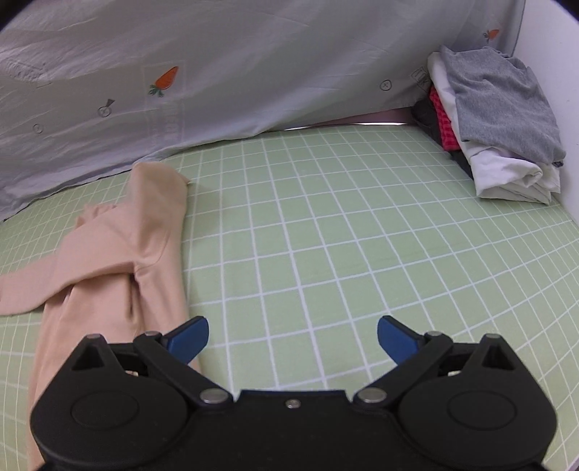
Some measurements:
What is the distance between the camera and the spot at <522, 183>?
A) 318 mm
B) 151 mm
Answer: A
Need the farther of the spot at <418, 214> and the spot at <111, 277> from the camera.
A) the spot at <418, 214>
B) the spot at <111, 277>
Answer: A
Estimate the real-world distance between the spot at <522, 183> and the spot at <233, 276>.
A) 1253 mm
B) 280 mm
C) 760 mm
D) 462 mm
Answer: D
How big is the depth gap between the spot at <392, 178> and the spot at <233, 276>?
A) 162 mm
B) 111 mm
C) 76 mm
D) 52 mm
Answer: B
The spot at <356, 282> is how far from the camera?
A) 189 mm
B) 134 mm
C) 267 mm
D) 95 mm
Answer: C
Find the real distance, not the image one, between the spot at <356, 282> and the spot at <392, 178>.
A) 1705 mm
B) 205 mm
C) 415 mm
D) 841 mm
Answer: B
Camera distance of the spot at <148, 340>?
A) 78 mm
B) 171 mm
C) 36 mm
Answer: A
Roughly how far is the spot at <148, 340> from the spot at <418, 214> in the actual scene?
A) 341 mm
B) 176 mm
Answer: A
